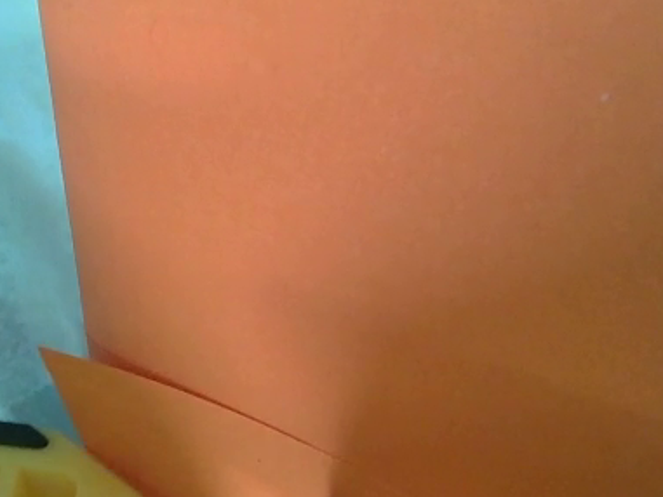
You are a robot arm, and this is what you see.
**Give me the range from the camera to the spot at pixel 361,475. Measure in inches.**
3.3 in or so.

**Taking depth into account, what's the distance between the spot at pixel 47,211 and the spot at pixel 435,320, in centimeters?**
About 7.4 cm.

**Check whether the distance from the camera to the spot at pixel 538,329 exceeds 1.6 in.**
yep

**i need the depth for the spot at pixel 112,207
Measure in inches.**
I'd say 4.0 in.

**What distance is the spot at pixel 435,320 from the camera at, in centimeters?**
Estimated at 6.9 cm.

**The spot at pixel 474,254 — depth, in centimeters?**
Close to 6.4 cm.

